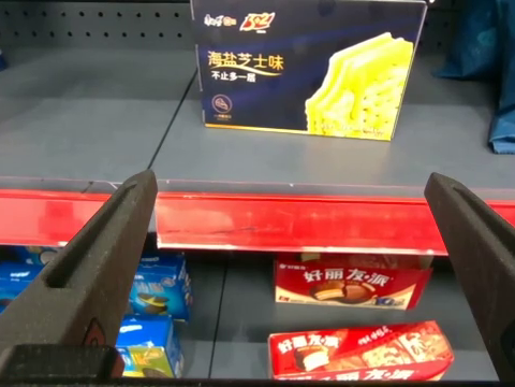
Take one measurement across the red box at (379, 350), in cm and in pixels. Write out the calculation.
Actual size ≈ 24.7 cm
Edges: (269, 350), (451, 350)
Size in pixels = 451 − 269 = 182 px
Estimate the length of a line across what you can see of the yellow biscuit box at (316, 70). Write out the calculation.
Actual size ≈ 18.4 cm
Edges: (199, 70), (409, 70)
Size in pixels = 409 − 199 = 210 px
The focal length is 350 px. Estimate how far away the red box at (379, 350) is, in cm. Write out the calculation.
Distance from the camera = focal length × actual size ÷ size in pixels = 350 × 24.7 ÷ 182 = 47.5 cm
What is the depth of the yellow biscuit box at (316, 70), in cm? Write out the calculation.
Distance from the camera = focal length × actual size ÷ size in pixels = 350 × 18.4 ÷ 210 = 30.7 cm
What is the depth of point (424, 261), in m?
0.582
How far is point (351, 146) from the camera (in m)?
0.307
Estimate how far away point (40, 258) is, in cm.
55.6
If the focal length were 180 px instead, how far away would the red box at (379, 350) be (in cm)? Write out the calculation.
Distance from the camera = focal length × actual size ÷ size in pixels = 180 × 24.7 ÷ 182 = 24.4 cm
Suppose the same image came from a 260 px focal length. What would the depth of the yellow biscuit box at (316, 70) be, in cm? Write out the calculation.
Distance from the camera = focal length × actual size ÷ size in pixels = 260 × 18.4 ÷ 210 = 22.8 cm
